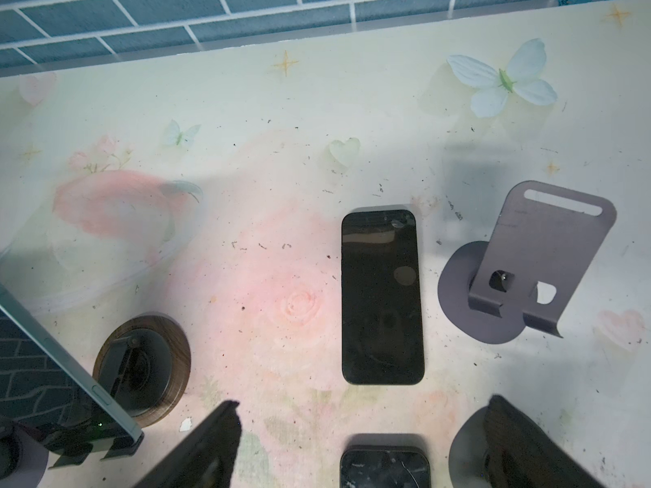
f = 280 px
**quick one: does the grey stand located at (542, 246) move right or left to get to the black phone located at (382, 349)? Format: JSON**
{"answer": "left"}

**Ignoring left and right, is the black phone up or down from the grey stand located at (542, 246) in the picture? Format: JSON**
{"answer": "down"}

**Does the black phone have a width below 0.17 m? Format: JSON**
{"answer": true}

